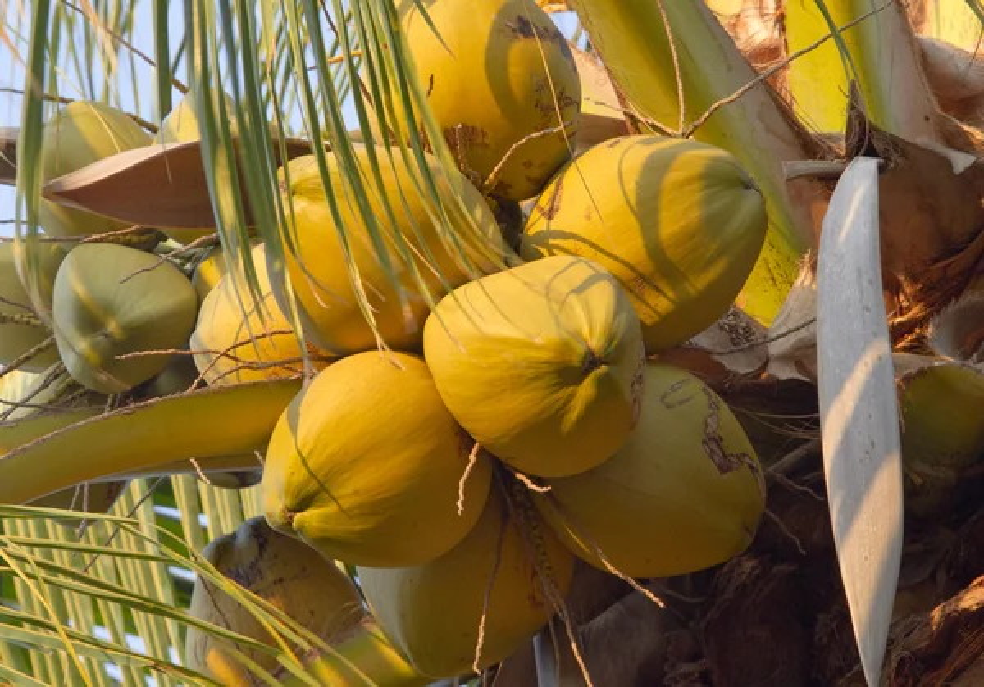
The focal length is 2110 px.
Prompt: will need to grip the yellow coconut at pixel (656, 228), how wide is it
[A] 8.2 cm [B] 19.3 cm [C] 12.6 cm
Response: [B]

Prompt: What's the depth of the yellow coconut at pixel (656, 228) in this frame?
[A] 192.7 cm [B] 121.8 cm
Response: [A]

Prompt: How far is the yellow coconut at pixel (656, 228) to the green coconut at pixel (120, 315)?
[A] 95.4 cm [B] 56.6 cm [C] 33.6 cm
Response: [B]

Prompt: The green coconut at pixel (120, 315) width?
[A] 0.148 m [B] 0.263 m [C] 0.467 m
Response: [A]

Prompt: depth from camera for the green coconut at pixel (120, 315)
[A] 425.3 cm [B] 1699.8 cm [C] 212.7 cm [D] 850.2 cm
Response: [C]

